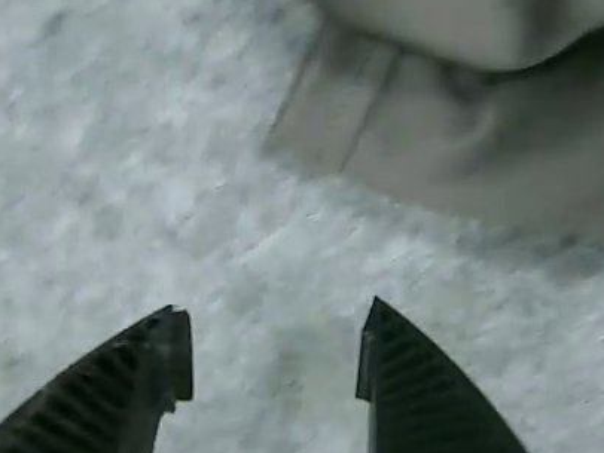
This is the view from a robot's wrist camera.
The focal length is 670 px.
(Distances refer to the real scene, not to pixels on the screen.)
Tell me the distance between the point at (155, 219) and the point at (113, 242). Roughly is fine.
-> 1 cm
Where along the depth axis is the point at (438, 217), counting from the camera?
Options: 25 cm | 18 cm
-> 18 cm
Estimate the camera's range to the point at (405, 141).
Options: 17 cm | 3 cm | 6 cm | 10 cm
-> 17 cm
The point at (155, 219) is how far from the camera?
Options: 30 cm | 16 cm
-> 16 cm
